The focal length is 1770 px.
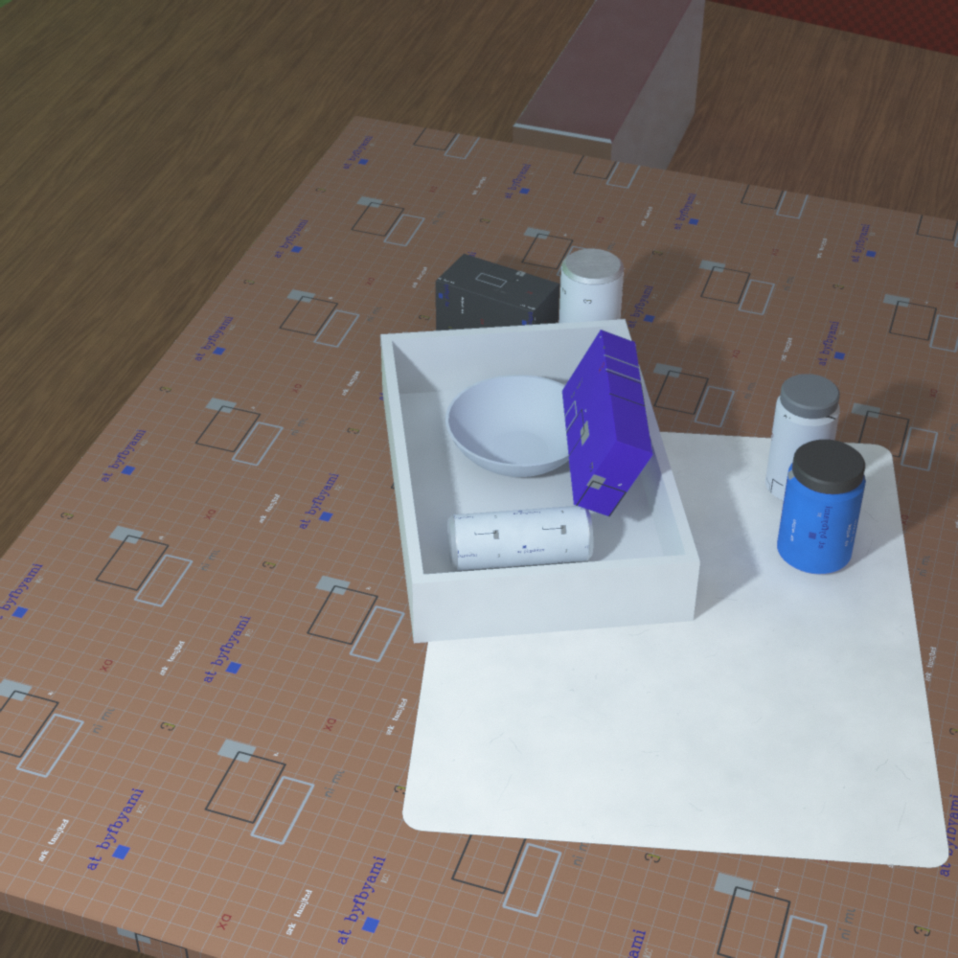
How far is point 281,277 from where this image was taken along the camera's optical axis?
6.813 feet

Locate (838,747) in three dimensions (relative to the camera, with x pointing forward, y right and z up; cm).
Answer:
(153.1, 31.0, -23.2)

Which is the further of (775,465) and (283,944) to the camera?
(775,465)

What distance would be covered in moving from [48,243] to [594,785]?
84.44 inches

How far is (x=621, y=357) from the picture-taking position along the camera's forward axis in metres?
1.738

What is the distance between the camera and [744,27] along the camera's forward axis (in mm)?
4015

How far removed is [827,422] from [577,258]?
347mm

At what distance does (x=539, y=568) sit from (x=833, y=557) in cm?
29.4

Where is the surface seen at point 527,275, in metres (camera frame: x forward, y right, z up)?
(1.949, 0.053, 0.224)

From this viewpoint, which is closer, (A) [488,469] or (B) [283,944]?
(B) [283,944]

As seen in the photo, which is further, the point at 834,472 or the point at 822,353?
the point at 822,353

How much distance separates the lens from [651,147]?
3333 millimetres

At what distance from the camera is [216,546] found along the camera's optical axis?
1.721 meters

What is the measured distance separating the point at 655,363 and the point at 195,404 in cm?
50.2

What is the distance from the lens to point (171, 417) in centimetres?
187.5

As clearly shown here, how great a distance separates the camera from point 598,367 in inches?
68.23

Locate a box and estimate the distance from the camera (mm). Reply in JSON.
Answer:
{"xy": [605, 423], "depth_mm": 1667}

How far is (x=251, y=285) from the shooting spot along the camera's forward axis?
6.772 ft
